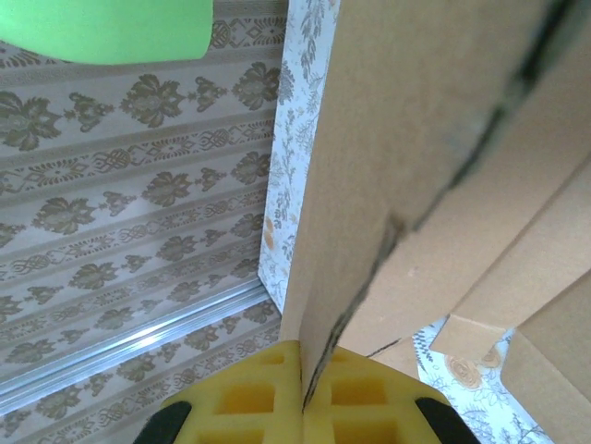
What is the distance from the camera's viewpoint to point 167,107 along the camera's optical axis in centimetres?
43.6

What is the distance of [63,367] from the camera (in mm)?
668

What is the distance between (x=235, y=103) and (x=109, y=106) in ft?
0.507

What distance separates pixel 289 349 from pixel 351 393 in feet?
0.059

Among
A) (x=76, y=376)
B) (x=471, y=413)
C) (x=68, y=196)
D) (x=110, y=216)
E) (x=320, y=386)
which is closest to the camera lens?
(x=320, y=386)

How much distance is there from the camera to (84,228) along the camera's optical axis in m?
0.495

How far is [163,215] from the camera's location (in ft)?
1.829

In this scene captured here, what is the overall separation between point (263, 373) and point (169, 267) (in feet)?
2.052

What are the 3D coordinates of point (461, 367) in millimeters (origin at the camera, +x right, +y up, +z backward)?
(156, -140, -343)

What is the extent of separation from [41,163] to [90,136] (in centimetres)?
6.1

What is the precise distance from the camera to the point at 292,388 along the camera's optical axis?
0.223 ft

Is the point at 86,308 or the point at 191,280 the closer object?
the point at 86,308

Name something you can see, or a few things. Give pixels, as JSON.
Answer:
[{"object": "paper box", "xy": [434, 139]}]

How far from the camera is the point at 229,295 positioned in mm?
814

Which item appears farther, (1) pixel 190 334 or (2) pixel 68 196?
(1) pixel 190 334

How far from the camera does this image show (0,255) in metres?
0.457

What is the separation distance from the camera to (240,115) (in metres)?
0.499

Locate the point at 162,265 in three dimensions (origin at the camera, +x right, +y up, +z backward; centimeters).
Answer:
(-24.2, -7.7, -63.9)
